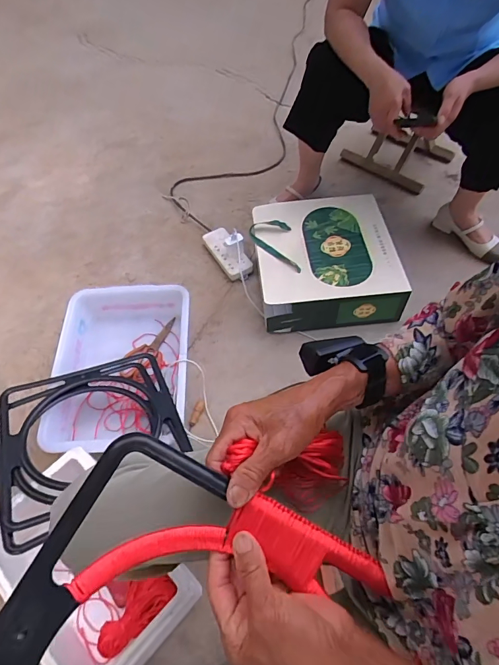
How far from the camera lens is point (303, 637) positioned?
0.902 feet

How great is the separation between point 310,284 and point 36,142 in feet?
4.106

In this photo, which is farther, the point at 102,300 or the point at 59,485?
the point at 102,300

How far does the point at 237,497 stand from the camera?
33.4 cm

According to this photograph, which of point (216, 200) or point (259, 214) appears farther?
point (216, 200)

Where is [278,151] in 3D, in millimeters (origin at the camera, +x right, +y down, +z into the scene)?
(111, -699, 1560)

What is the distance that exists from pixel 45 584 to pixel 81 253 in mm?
1109

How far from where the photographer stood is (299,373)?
103.2 cm

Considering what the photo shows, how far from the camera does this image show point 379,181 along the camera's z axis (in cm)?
137.2

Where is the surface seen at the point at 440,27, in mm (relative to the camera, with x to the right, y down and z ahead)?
(425, -679, 898)

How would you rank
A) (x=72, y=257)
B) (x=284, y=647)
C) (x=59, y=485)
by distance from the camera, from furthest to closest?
(x=72, y=257) > (x=59, y=485) > (x=284, y=647)

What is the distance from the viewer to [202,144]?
1.531 m

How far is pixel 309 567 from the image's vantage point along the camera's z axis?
0.339 meters

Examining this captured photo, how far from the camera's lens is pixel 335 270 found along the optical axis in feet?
3.368

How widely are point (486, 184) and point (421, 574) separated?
0.972 metres

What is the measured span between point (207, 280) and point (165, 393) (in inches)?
16.78

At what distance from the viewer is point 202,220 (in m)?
1.319

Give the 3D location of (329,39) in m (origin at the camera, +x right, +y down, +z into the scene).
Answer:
(0.169, -0.625, 0.861)

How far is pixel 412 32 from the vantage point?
0.926 metres

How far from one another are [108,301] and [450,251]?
0.978 m

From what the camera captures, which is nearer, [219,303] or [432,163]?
[219,303]

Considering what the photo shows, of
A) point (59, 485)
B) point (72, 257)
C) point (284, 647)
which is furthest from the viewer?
point (72, 257)

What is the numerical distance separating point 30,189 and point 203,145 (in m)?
0.638
